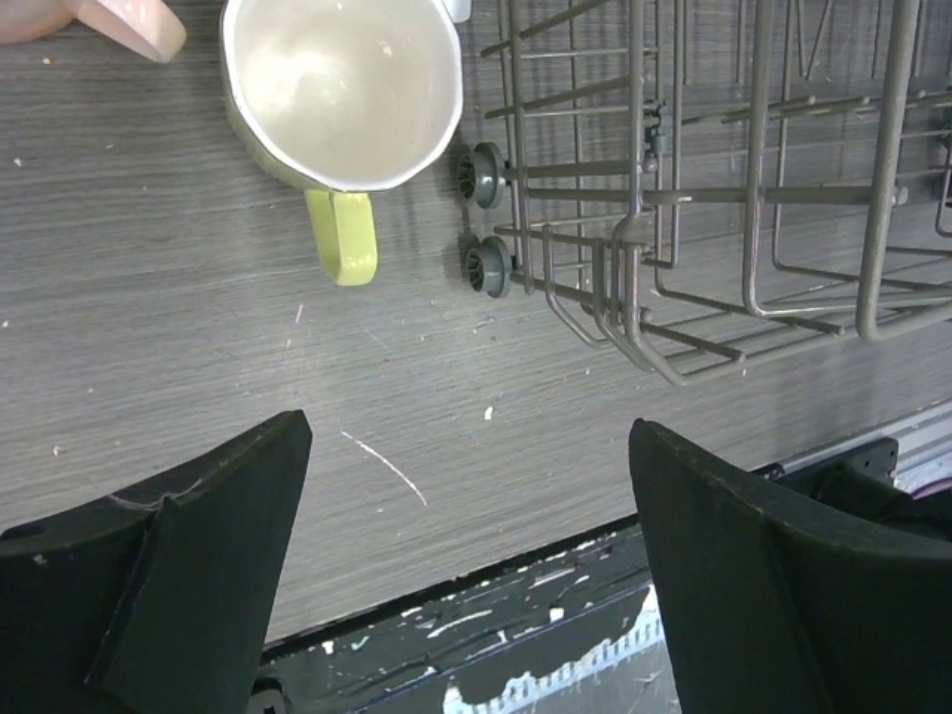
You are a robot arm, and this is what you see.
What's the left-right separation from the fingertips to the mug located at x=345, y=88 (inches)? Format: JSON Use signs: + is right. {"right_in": -2.5}
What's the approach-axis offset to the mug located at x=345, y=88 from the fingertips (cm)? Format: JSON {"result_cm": 20.4}
